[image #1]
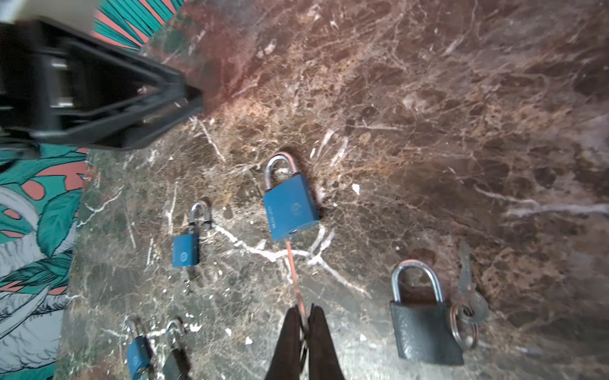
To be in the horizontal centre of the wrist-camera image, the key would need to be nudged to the left.
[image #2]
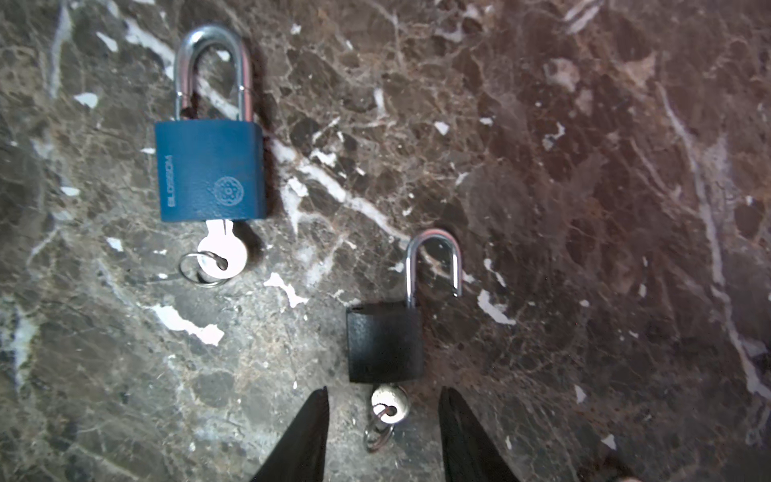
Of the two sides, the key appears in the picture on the left.
